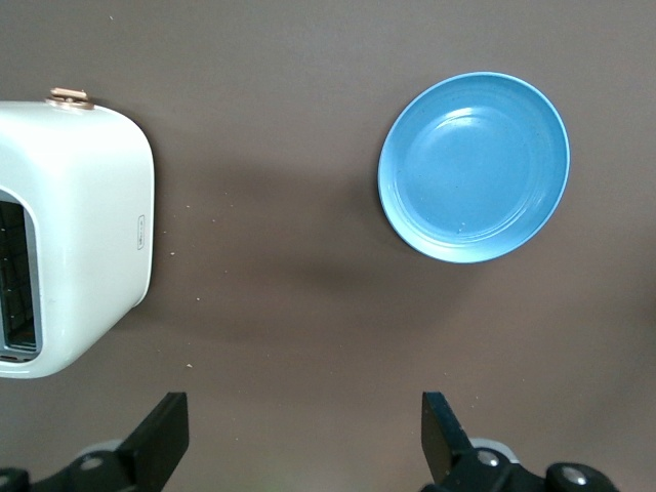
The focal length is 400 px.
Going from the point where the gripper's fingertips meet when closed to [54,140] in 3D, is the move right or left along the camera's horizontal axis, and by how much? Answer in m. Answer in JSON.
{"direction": "left", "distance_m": 0.194}

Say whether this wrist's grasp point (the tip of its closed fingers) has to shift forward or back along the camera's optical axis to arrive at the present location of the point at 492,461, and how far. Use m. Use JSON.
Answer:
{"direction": "back", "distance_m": 0.063}

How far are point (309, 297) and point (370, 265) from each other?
0.085 meters

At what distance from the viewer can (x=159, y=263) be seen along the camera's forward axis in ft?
1.560

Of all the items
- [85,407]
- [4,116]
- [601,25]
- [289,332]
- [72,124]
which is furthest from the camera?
[85,407]

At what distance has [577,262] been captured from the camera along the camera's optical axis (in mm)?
471

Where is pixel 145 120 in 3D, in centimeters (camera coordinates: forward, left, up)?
(42.0, 19.9, 13.9)

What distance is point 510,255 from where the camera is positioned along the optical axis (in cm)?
46.9

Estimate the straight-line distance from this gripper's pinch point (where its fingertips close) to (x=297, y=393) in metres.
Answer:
0.399

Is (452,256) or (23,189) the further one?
(452,256)

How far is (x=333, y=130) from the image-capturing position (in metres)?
0.423

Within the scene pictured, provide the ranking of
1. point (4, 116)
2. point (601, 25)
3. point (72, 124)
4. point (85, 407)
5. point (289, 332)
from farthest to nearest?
point (85, 407), point (289, 332), point (601, 25), point (72, 124), point (4, 116)

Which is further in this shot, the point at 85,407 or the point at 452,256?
the point at 85,407

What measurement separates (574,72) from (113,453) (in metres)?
0.487

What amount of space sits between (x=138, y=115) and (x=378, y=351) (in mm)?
394

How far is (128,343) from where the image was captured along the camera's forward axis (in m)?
0.514

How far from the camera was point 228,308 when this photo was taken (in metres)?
0.495

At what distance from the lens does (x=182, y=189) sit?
445mm

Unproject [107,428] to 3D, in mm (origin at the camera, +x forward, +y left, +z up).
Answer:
(562, 321, -255)

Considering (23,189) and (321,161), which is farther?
(321,161)

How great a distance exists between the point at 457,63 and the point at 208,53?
0.828ft

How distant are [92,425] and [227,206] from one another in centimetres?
38.8

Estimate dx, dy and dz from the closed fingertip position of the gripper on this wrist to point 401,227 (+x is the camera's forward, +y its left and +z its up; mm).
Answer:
(272, -87, 88)

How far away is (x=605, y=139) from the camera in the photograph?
0.423m

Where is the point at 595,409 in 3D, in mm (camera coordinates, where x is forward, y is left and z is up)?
(544, -364, -220)

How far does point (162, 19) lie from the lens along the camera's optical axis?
0.389 m

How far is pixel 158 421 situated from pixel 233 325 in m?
0.387
